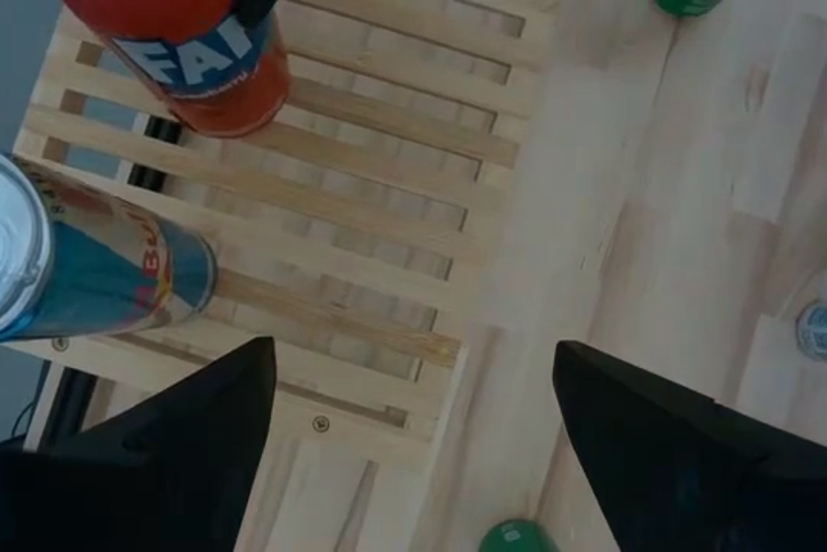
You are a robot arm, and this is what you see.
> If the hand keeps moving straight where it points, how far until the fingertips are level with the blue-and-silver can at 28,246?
18 mm.
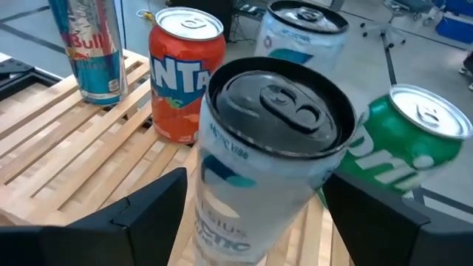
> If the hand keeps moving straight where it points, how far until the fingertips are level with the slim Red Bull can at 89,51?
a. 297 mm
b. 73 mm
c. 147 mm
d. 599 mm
c
